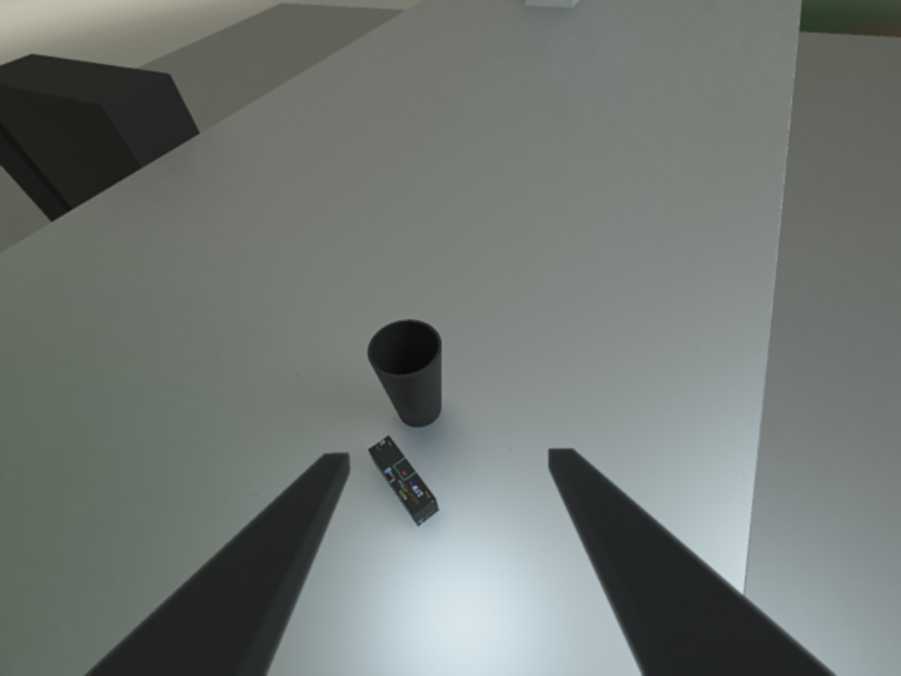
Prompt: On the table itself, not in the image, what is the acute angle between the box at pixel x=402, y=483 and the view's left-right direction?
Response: 53 deg

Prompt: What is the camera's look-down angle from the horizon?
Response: 49 deg

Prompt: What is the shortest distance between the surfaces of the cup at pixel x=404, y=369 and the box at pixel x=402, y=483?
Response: 2.6 cm

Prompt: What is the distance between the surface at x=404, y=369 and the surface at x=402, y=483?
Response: 11.6 cm

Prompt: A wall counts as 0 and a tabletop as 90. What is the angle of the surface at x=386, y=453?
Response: 90 deg

